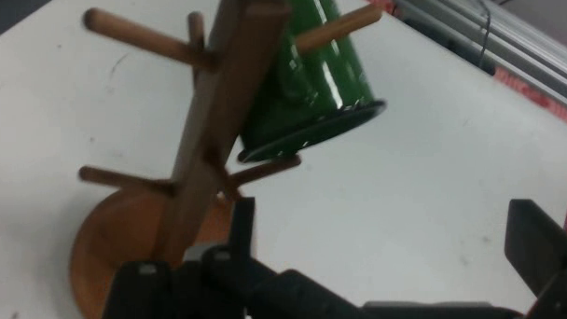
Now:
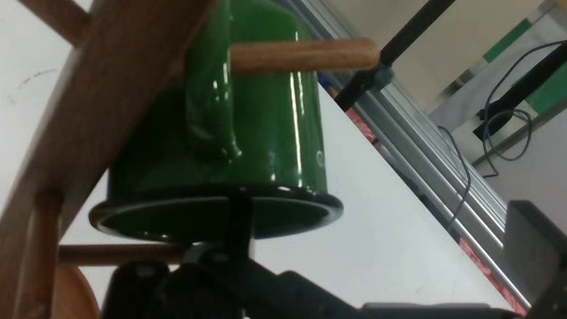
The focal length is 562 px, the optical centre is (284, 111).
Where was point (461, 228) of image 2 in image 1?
[492, 58]
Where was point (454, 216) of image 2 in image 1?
[483, 48]
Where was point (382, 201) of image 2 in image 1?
[417, 63]
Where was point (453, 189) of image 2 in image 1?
[476, 25]
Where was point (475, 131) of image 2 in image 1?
out of view
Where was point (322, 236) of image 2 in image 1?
hidden
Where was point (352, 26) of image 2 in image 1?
out of view
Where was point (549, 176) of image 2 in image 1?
out of view
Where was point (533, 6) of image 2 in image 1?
out of view
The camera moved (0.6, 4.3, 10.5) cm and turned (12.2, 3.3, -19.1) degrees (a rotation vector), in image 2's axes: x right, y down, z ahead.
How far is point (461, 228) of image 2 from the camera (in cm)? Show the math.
In image 1: (492, 58)
Lens distortion: small
With the camera's turn undone = (492, 58) rotated by (-12.2, -3.3, 19.1) degrees = (445, 241)
Parallax in x = 445 - 461 = -16 px
Pixels from centre = 445 - 284 = 161 px
Depth = (focal length · move right - pixels from centre · move ahead) / parallax = (562 · 0.6 - 161 · 10.5) / (-16) = (337.2 - 1690.5) / (-16) = -1353.3 / (-16) = 84.6 cm
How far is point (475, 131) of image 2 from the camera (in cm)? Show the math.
In image 1: out of view, so can't triangulate
Depth by eye ≈ 128.3 cm
